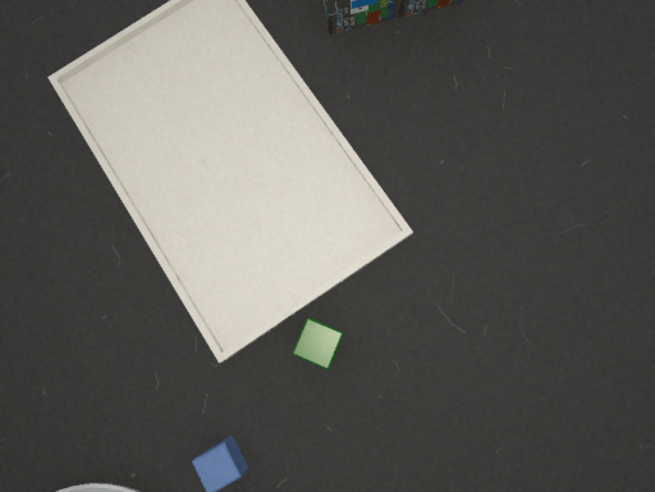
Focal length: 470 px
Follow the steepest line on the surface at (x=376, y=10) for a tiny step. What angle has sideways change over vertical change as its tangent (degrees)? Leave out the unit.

0

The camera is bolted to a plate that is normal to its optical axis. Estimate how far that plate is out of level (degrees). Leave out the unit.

11

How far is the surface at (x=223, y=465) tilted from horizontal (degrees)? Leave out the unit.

1

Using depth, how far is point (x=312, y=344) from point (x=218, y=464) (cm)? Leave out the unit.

10.8

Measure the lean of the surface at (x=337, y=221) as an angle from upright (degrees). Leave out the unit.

90

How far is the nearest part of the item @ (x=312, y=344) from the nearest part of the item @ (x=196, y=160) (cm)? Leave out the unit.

1.0

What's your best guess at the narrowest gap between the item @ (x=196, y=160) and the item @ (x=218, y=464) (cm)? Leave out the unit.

5.5

